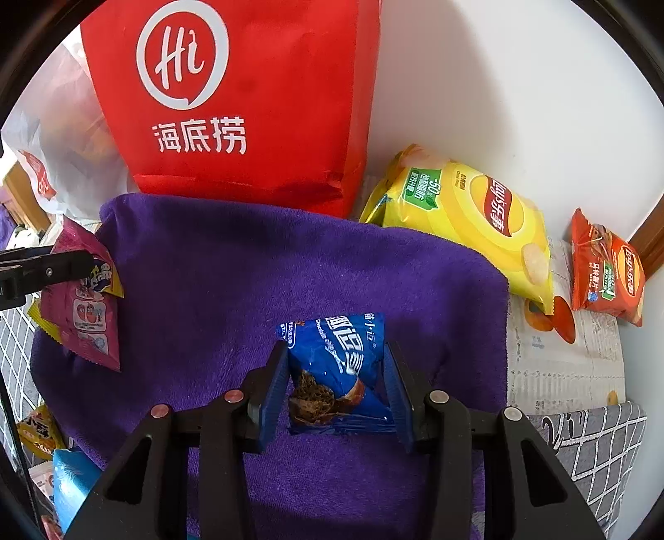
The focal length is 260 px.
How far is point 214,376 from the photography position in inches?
5.46

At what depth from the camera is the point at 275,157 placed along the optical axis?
142mm

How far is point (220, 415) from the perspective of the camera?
0.205 feet

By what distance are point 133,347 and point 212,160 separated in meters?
0.149

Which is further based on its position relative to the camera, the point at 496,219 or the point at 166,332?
the point at 496,219

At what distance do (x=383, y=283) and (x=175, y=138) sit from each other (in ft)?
0.620

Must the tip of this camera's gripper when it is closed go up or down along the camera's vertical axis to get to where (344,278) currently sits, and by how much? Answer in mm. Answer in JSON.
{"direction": "up", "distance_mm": 39}

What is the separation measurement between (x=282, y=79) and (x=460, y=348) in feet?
0.590

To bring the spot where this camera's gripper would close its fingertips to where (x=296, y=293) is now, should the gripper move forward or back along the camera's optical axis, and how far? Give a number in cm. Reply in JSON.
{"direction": "forward", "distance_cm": 4.2}

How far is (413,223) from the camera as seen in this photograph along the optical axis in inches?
6.74

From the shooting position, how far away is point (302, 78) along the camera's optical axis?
0.317 feet

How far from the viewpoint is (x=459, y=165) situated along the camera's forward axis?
195 millimetres

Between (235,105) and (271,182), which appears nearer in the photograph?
(235,105)

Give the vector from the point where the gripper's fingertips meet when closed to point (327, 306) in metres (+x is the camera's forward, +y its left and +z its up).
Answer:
(0.038, 0.007, 0.021)

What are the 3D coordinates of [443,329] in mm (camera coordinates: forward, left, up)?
(150, -67, -29)

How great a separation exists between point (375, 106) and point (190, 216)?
0.631 ft

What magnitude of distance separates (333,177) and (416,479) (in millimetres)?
186

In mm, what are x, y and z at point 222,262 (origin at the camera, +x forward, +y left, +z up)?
(181, 87, 16)

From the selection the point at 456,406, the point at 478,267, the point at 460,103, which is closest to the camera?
the point at 456,406

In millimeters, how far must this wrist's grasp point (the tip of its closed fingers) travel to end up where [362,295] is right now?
52

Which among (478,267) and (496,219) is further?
(496,219)

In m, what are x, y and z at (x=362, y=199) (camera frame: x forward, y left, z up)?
(0.229, -0.024, 0.078)

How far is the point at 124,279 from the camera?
169 mm

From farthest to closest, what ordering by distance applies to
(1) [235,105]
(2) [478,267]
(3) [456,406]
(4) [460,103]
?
(4) [460,103] → (2) [478,267] → (1) [235,105] → (3) [456,406]

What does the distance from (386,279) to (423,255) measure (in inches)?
1.20

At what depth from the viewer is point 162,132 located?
13.7cm

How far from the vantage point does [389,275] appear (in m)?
0.170
